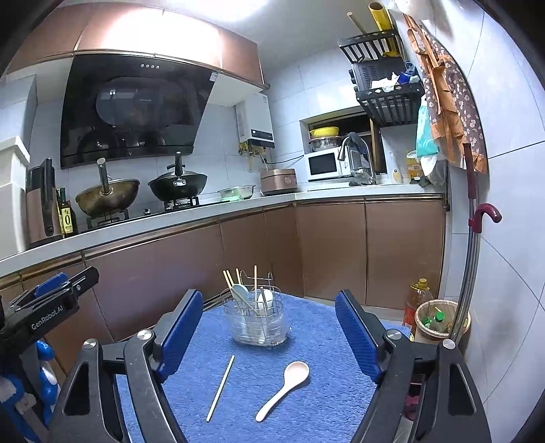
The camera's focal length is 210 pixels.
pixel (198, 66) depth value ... 0.854 meters.
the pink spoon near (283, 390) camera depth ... 0.313 meters.
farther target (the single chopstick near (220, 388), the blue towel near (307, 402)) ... The single chopstick.
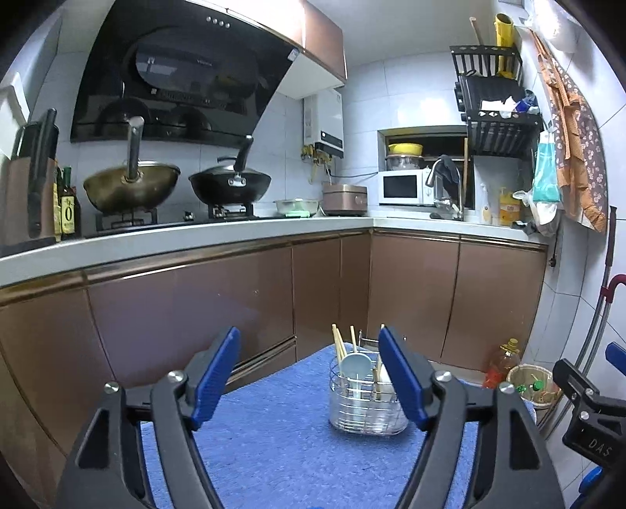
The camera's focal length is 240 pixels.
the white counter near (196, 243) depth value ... 0.473 meters.
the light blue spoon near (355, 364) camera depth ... 0.345 meters.
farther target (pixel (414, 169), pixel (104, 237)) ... Pixel (414, 169).
